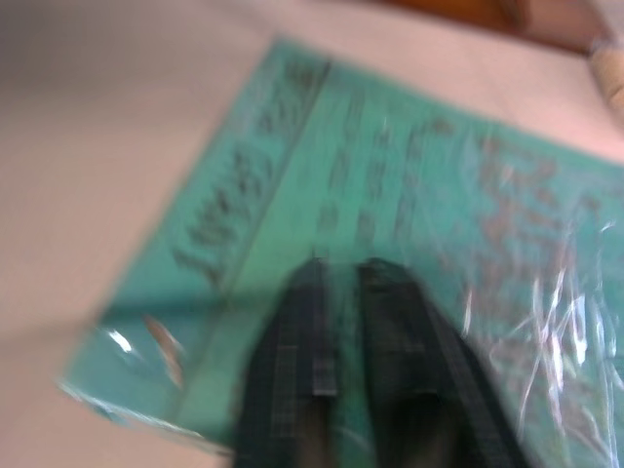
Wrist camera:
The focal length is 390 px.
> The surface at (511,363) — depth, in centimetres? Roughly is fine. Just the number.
10
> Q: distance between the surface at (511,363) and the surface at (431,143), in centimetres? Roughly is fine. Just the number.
8
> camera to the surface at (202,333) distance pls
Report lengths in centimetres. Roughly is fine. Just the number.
9
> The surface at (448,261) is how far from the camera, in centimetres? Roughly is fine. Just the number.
12
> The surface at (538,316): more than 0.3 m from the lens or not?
No
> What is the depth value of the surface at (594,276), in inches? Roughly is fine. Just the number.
5
